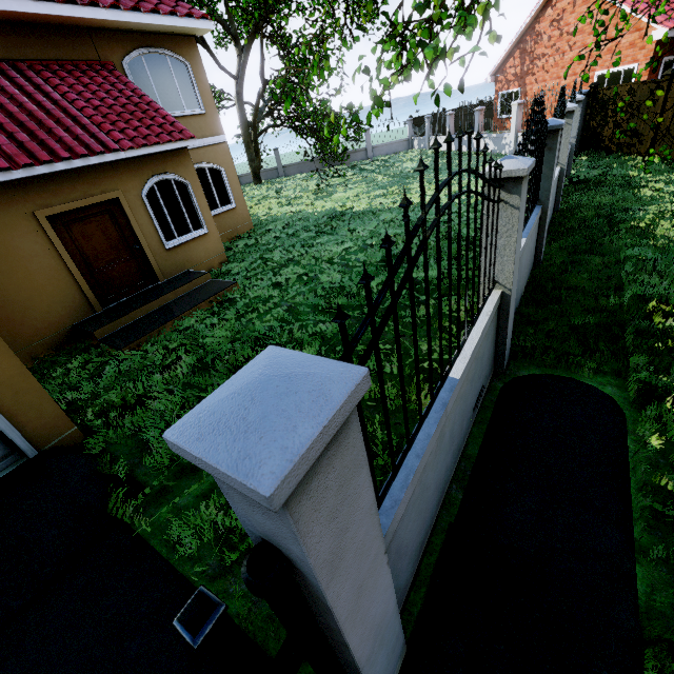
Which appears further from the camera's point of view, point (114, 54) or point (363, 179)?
point (363, 179)

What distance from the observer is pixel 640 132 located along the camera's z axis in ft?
38.3

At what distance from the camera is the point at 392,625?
1928 mm

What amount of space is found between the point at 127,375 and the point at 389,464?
15.4 feet

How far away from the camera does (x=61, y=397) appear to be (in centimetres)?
555

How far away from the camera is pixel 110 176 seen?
7461 mm

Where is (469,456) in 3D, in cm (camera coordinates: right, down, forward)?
(138, 125, 353)

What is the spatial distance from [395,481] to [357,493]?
40.2 inches

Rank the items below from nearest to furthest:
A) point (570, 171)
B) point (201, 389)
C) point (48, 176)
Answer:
point (201, 389)
point (48, 176)
point (570, 171)

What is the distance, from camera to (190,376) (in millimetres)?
5531

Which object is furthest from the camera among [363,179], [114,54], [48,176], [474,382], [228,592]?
[363,179]

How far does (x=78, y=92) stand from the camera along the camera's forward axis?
7727mm

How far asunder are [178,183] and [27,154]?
9.94ft

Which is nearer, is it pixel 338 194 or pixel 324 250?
pixel 324 250

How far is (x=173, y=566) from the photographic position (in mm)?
3000

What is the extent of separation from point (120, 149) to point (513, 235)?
8.17 meters

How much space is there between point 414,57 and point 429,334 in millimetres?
3090

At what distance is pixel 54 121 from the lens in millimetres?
7012

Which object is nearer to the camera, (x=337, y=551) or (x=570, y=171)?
(x=337, y=551)

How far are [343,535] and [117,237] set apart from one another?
352 inches

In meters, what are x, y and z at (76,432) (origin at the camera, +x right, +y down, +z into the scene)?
(-3.30, 1.21, 4.27)

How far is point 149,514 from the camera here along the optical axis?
11.4 ft

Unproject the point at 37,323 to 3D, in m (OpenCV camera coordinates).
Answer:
(-6.07, -0.27, 6.83)
